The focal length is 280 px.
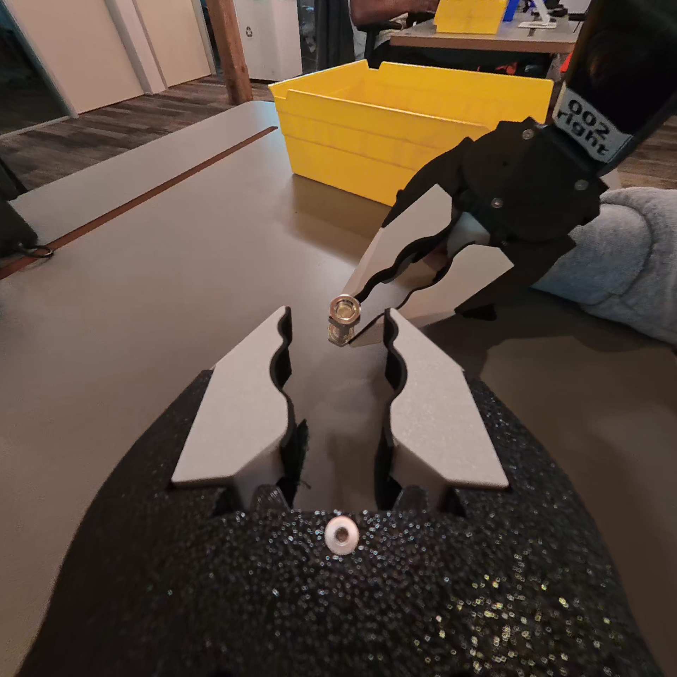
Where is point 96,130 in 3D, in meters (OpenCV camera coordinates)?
(-2.207, -1.895, 2.590)

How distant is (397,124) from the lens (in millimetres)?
288

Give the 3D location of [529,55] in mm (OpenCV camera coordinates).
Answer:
(845, -1250, 1255)

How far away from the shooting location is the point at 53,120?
2.771 m

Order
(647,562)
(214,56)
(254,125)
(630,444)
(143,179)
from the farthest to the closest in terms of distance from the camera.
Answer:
(214,56)
(254,125)
(143,179)
(630,444)
(647,562)

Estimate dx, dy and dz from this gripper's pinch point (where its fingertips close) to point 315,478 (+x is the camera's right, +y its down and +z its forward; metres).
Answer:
(-0.014, 0.098, 0.016)

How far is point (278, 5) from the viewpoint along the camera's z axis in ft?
10.336

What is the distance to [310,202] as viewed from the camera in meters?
0.377

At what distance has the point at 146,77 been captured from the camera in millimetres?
3251

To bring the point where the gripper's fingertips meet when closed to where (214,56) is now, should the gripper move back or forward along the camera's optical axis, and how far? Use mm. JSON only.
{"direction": "forward", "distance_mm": 3874}

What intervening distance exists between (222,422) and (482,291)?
0.483 ft

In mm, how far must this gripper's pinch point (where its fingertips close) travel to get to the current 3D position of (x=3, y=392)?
254

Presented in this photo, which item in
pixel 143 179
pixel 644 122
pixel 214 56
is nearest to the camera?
pixel 644 122

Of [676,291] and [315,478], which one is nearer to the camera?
[315,478]

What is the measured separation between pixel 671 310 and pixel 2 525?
45.3cm

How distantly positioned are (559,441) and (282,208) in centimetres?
36.7

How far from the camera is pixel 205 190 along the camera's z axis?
40.3cm

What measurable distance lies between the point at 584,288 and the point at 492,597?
0.891 feet

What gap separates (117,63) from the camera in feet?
10.016

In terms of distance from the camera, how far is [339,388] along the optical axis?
0.205m

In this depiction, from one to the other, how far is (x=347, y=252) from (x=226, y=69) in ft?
12.474

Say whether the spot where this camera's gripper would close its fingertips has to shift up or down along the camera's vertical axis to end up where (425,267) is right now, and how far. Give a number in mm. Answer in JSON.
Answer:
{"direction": "up", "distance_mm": 57}

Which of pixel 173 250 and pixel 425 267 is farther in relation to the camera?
pixel 173 250

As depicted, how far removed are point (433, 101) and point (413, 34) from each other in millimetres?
1376

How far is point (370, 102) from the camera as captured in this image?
1.549 ft

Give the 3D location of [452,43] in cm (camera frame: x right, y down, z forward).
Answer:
(49.2, -126.9, 122.1)
